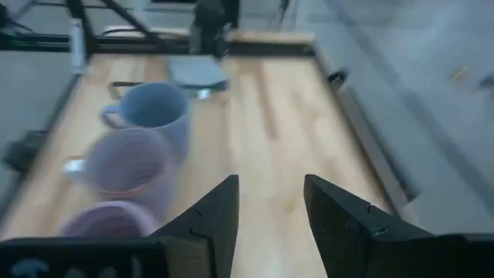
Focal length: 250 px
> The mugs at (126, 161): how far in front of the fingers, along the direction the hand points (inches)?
Approx. 6.4 in.
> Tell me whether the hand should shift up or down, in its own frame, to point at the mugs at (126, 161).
Down.
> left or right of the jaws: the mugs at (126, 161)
Left.
